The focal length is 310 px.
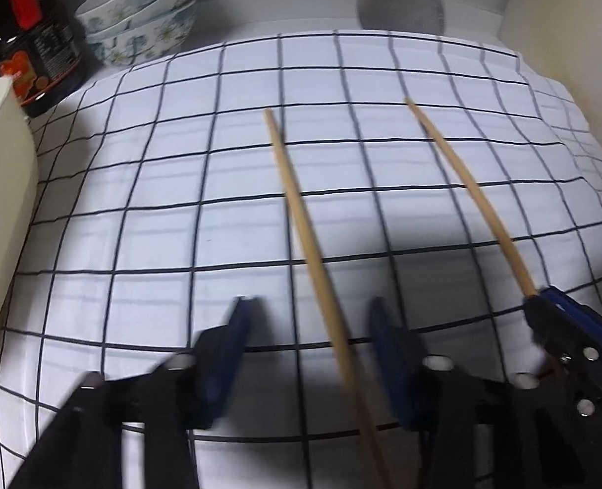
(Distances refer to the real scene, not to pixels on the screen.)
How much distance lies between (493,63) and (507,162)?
12.8 centimetres

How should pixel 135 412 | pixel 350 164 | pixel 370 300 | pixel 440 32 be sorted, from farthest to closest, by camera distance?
pixel 440 32
pixel 350 164
pixel 370 300
pixel 135 412

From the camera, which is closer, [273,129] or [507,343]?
[507,343]

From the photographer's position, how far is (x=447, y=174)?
0.536 feet

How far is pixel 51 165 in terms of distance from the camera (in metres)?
0.179

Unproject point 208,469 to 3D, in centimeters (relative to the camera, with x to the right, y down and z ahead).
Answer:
(-3.8, 9.3, 9.6)

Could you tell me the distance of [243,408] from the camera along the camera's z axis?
4.31 inches

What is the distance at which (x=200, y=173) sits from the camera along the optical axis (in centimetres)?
16.8

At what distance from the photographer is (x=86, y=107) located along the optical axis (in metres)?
0.201

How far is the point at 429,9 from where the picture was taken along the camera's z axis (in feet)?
0.679

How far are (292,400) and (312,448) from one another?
0.072ft

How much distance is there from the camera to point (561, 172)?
16.2 centimetres

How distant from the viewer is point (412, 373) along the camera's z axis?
7.7 centimetres

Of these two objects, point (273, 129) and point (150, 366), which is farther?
point (273, 129)

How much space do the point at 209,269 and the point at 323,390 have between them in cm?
7.5

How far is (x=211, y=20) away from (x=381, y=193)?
0.976 feet

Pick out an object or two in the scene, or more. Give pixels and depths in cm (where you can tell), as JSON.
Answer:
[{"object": "dark sauce bottle", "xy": [26, 21]}, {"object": "checked cloth", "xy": [189, 174], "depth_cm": 16.8}]

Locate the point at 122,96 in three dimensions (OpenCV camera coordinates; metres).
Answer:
(-0.150, -0.120, 0.199)
